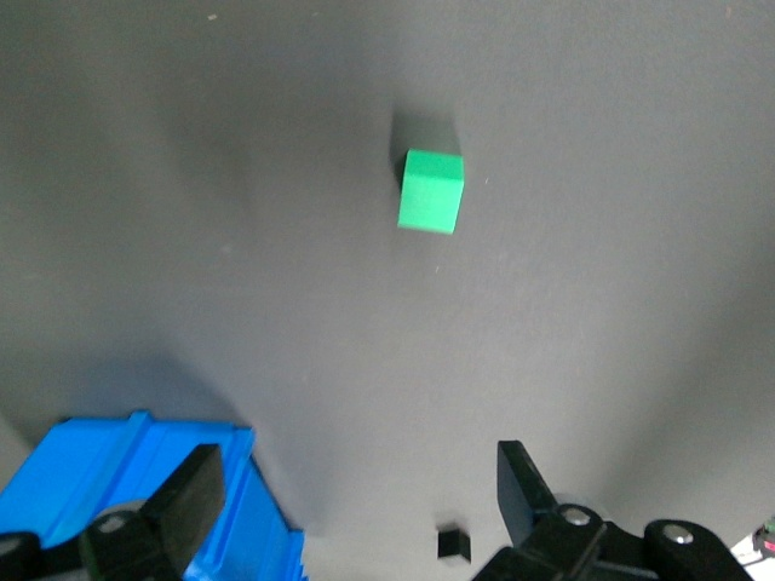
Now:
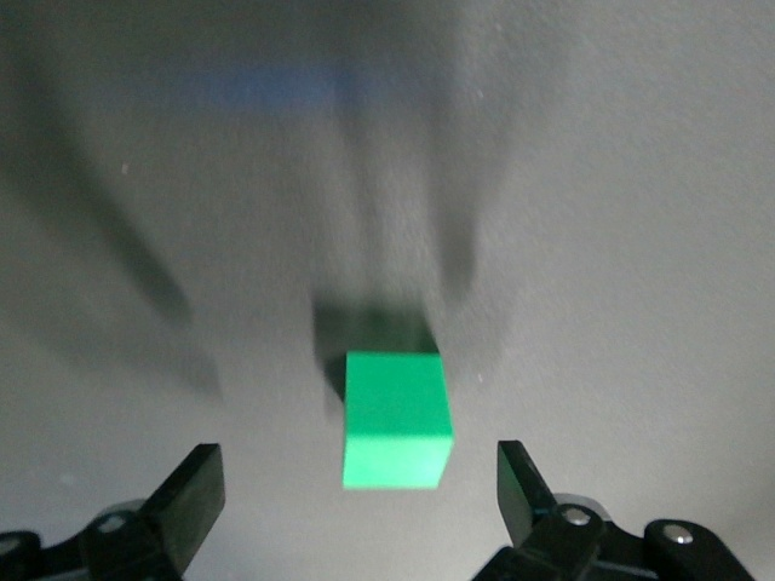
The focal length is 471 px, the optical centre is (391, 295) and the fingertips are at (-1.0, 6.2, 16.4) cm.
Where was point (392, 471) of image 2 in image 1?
[426, 214]
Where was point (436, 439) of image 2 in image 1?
[453, 182]
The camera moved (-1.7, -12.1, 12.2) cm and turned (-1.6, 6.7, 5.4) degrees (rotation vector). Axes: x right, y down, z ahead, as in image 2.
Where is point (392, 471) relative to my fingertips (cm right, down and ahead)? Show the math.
Same point in image 1: (426, 214)
Lens distortion: small
Corrected for the turn = (426, 214) rotated by (1.6, -6.7, -5.4) degrees = (363, 200)
Disparity in y = 200 - 471 = -271 px
Pixels from centre = 200 - 295 = -95 px
Depth = (focal length × move down - pixels from centre × move ahead) / disparity = (471 × (-12.1) - (-95) × 12.2) / (-271) = (-5699.1 - (-1159)) / (-271) = -4540.1 / (-271) = 16.8 cm
Right of the camera = (x - centre x) × depth / focal length = (392 - 391) × 16.8 / 471 = 0.0 cm
Down from the camera = (y - centre y) × depth / focal length = (471 - 295) × 16.8 / 471 = 6.3 cm
From the fingertips = (right, down, depth) - fingertips = (0.0, 6.3, 16.8) - (-1.0, 6.2, 16.4) = (1.0, 0.1, 0.4) cm
Would closing now pinch that exact spot? yes
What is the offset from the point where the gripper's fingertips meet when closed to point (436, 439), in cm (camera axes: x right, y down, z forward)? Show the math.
Same point in image 1: (453, 182)
Lens distortion: small
Corrected for the turn = (453, 182) rotated by (1.6, -6.7, -5.4) degrees = (386, 166)
Disparity in y = 166 - 439 = -273 px
Pixels from centre = 166 - 295 = -129 px
Depth = (focal length × move down - pixels from centre × move ahead) / disparity = (471 × (-12.1) - (-129) × 12.2) / (-273) = (-5699.1 - (-1573.8)) / (-273) = -4125.3 / (-273) = 15.1 cm
Right of the camera = (x - centre x) × depth / focal length = (436 - 391) × 15.1 / 471 = 1.4 cm
Down from the camera = (y - centre y) × depth / focal length = (439 - 295) × 15.1 / 471 = 4.6 cm
From the fingertips = (right, down, depth) - fingertips = (1.4, 4.6, 15.1) - (-1.0, 6.2, 16.4) = (2.4, -1.6, -1.3) cm
Would closing now pinch that exact spot? maybe
